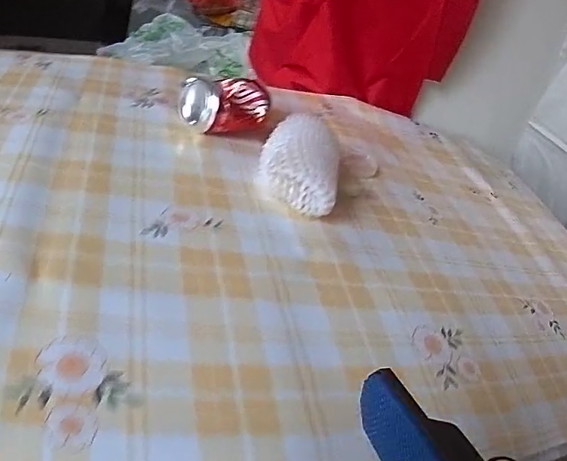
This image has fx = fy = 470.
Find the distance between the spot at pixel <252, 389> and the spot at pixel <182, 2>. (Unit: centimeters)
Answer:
144.3 centimetres
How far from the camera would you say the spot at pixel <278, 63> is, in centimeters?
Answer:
88.6 centimetres
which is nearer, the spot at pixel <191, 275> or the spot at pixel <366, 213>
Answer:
the spot at pixel <191, 275>
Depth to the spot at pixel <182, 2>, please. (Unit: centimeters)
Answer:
139.2 centimetres
